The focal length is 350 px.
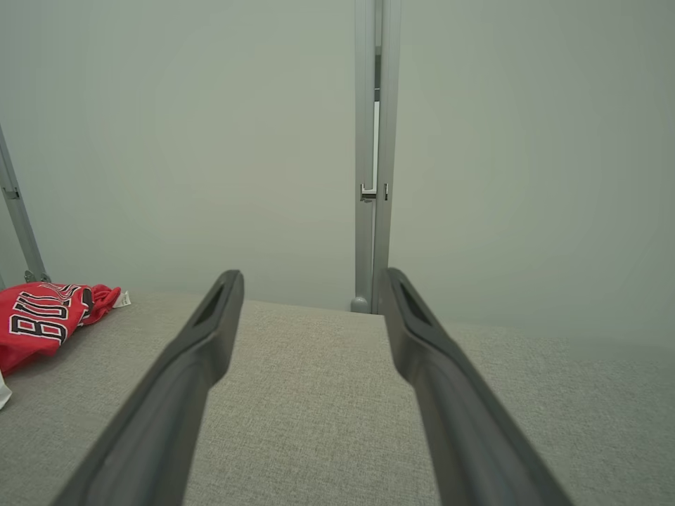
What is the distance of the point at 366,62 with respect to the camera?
588 millimetres

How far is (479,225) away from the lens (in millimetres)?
655

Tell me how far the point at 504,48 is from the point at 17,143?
3.374 ft

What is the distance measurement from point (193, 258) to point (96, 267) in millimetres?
286

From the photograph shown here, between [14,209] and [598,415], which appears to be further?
[14,209]

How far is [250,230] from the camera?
28.52 inches

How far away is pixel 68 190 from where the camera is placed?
0.745m

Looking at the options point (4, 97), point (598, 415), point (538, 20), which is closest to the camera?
point (598, 415)

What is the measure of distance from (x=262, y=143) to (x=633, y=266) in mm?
684

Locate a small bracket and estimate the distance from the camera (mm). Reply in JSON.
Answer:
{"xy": [370, 193], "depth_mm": 667}

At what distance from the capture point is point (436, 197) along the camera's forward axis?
2.140ft

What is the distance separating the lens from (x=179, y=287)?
798mm

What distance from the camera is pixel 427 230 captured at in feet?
2.219

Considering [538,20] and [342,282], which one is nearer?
[538,20]

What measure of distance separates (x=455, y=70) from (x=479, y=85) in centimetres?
4.5

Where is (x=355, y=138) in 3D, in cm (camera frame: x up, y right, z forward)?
(21.0, 3.3, 63.5)

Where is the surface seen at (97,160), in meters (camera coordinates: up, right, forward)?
(0.207, -0.533, 0.708)

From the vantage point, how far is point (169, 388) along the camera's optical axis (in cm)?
6.7
